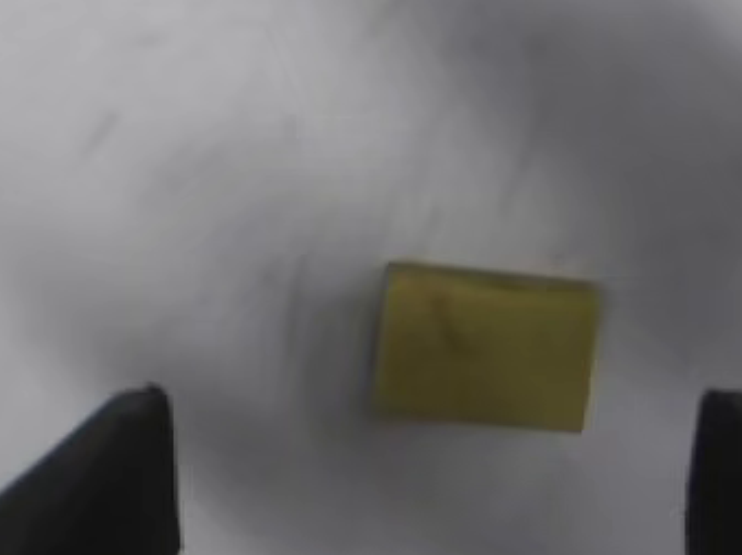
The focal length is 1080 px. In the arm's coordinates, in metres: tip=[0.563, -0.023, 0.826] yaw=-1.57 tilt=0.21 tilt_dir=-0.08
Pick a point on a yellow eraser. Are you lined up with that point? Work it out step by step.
Yellow eraser: at (477, 345)
Going straight down, the gripper lands at: (421, 367)
Offset right in the image ≈ 0.009 m
Offset up in the image ≈ 0.003 m
Image right, in the arm's axes = (cos(yaw), sin(yaw)) = (cos(-1.57), sin(-1.57)) = (0.001, -1.000)
Image up, in the arm's axes = (-sin(yaw), cos(yaw)) = (1.000, 0.001)
Move = offset right · image right + offset up · image up = 0.009 · (0.001, -1.000) + 0.003 · (1.000, 0.001) = (0.003, -0.009) m
New position = tip + move = (0.563, -0.023) + (0.003, -0.009) = (0.566, -0.032) m
Distance to move = √(0.003² + (-0.009)²) = 0.009 m
Lined up (within 0.02 m)? 0.009 < 0.02, so yes
